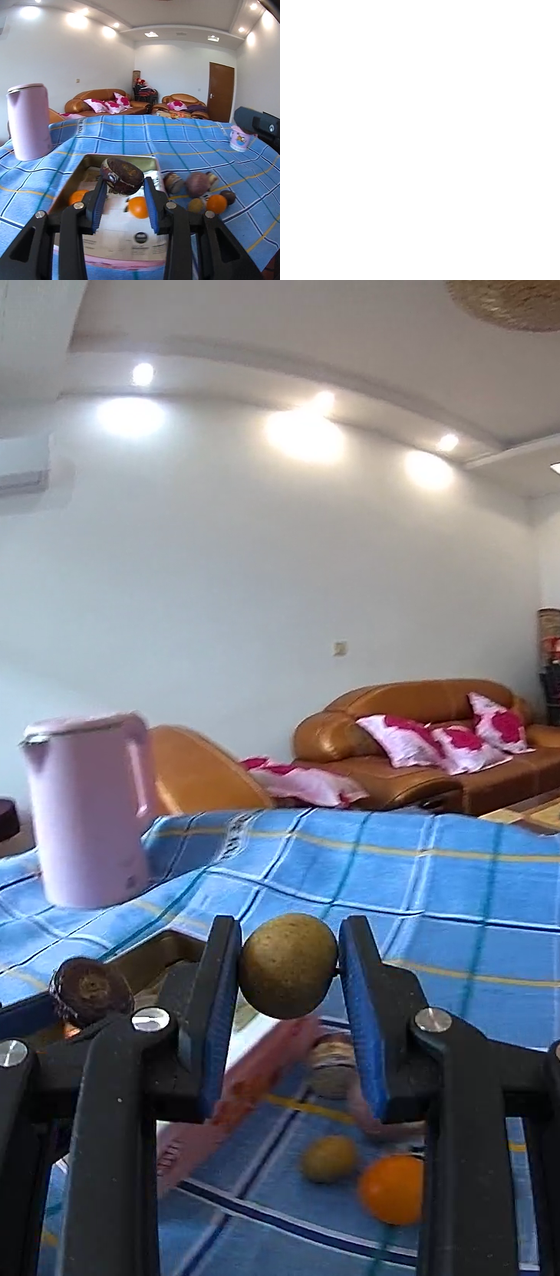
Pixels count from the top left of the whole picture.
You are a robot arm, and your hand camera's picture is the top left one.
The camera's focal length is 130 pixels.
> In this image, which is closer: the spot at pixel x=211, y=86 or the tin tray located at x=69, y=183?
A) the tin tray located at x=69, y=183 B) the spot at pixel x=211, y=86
A)
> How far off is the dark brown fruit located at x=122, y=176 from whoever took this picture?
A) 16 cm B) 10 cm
B)
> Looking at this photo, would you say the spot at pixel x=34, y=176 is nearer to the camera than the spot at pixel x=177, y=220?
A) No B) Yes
A)
